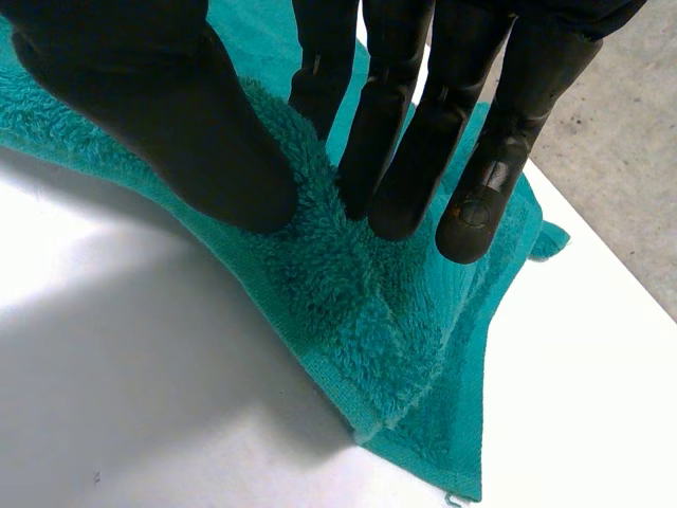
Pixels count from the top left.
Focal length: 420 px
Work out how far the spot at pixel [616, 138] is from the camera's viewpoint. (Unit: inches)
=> Looks like 21.7 inches.
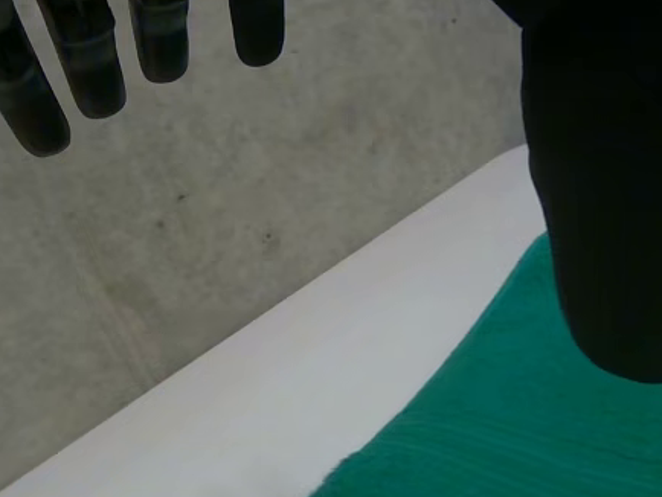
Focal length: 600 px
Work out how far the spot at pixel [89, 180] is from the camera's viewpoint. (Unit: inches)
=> Looks like 24.5 inches.
